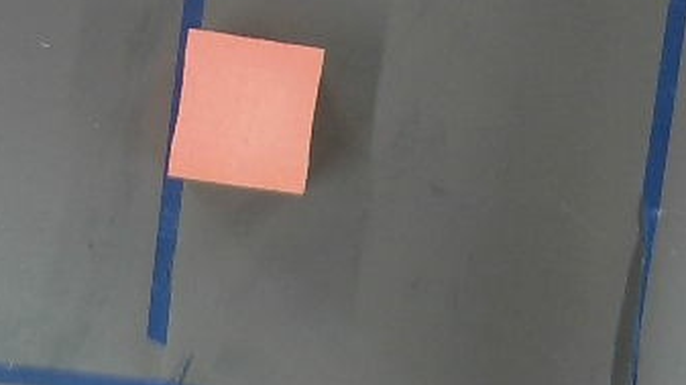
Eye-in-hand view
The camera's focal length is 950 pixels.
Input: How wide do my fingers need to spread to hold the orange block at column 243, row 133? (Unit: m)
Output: 0.057 m
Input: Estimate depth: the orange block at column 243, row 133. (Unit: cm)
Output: 40.4 cm
